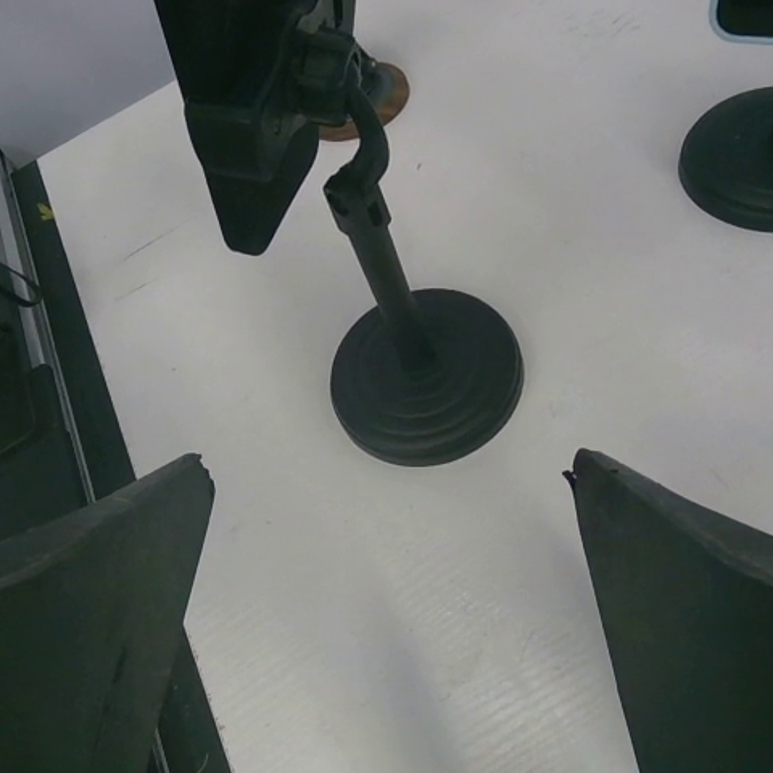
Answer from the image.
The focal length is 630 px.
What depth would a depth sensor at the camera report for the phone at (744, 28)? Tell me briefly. Maybe 27.6 centimeters.
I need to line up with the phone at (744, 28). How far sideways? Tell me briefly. 15.5 centimeters right.
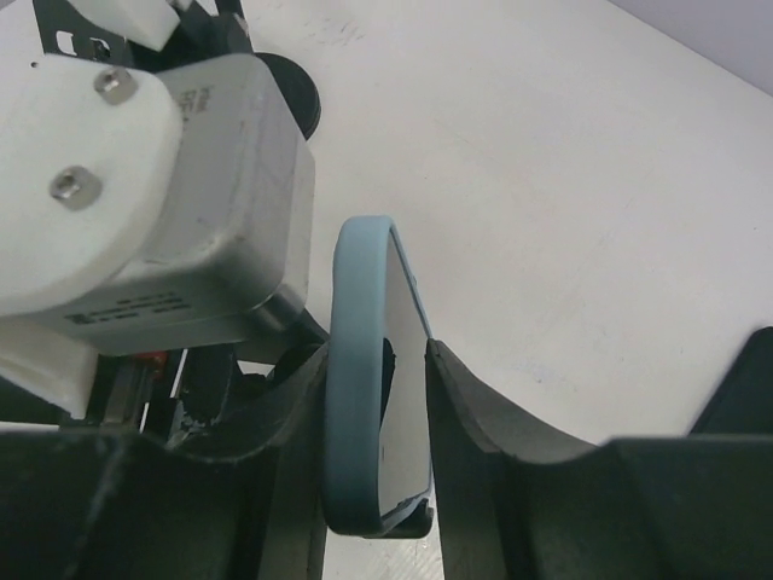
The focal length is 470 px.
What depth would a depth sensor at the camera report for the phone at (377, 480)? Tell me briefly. Maybe 9.7 centimeters.
